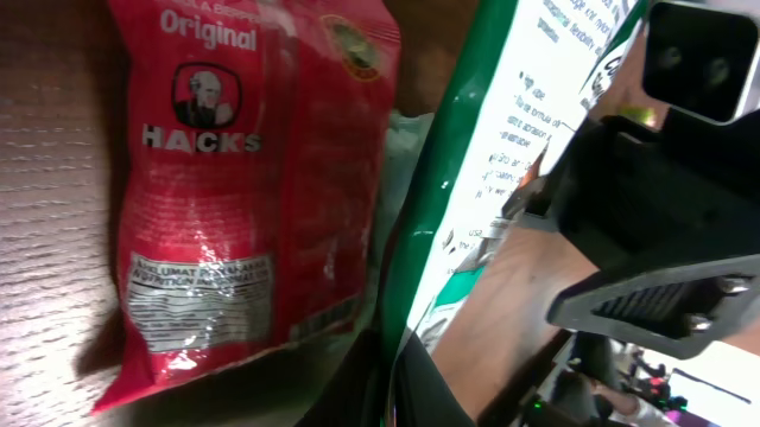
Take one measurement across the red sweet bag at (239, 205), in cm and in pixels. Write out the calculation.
True size ≈ 8.9 cm
Edges: (125, 201), (371, 211)
Apparent size = sqrt((371 - 125)^2 + (211 - 201)^2) = 246 px
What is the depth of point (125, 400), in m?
0.123
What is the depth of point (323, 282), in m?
0.155
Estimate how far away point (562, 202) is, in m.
0.203
